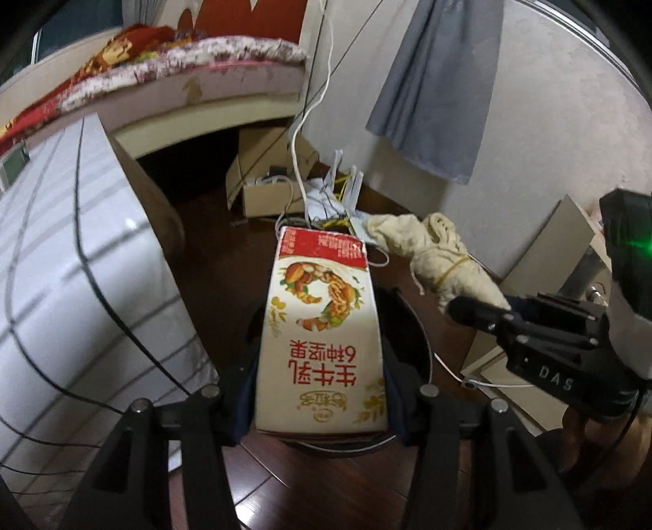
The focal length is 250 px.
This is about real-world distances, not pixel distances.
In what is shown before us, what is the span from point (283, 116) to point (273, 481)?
1059 millimetres

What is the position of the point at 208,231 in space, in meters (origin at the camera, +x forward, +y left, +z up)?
(0.697, 0.334, 0.141)

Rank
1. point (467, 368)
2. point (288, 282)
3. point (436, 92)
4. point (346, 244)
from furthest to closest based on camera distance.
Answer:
point (467, 368) > point (436, 92) > point (346, 244) > point (288, 282)

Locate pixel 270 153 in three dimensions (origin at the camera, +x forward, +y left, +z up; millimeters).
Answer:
(851, 183, 471)

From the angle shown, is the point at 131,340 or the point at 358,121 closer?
the point at 131,340

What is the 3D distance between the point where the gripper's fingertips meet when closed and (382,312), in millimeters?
247

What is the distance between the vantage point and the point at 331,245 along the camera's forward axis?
138 millimetres

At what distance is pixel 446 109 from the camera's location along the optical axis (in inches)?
15.46

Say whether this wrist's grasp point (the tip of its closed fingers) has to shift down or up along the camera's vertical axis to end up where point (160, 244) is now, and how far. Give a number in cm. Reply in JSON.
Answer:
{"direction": "up", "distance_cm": 4.8}

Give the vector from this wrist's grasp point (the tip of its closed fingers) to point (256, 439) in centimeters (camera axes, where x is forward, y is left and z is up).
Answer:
(24.6, 11.3, -26.0)

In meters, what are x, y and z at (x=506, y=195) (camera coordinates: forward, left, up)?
(0.532, -0.533, 0.235)

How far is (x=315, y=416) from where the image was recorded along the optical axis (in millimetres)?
81

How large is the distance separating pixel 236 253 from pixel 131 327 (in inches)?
23.58

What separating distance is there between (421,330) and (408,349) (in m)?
0.039

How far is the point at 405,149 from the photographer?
0.533m

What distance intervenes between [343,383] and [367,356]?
0.016 metres

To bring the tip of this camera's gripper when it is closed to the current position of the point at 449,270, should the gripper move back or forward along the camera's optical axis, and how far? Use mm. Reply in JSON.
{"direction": "forward", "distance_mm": 21}

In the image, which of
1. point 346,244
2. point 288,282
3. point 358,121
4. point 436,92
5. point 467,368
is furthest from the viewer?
point 358,121

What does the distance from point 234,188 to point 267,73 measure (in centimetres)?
41.0

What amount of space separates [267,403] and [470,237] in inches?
31.82

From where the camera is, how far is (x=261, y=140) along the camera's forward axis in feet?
2.652

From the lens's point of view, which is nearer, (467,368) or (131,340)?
(131,340)

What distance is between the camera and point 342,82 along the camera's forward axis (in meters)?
0.666

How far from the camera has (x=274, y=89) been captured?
2.114ft

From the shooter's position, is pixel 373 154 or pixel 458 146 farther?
pixel 373 154

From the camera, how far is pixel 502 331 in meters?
0.110

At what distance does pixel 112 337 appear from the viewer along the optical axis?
0.250ft
